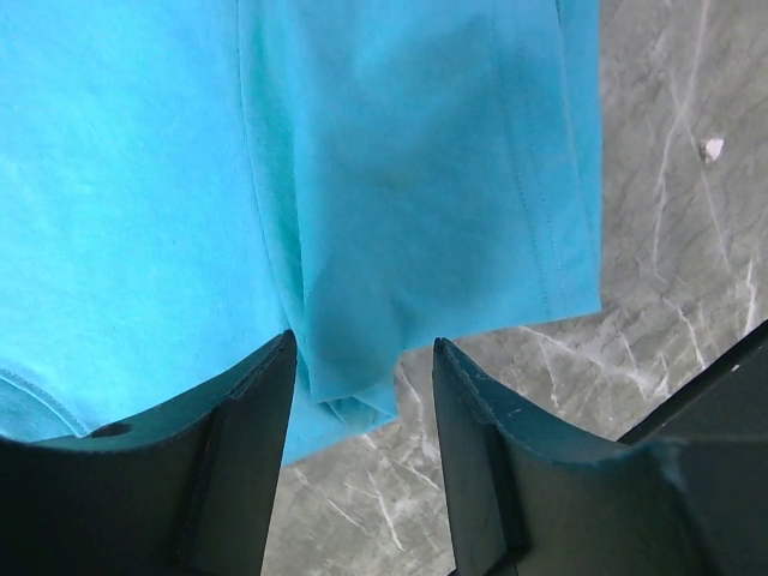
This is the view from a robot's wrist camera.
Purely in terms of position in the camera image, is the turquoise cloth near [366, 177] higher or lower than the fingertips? Higher.
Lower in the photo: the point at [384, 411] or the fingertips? The point at [384, 411].
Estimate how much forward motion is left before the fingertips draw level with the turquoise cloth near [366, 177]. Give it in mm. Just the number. 48
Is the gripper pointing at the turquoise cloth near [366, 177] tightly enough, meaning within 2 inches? Yes.
